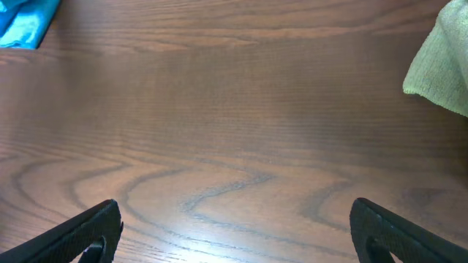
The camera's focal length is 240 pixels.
Compute the displacement from the fingertips to the cloth at pixel column 436, row 79 in the end-effector frame. Answer in a sentence.
206 mm right, 20 mm up and 168 mm forward to get there.
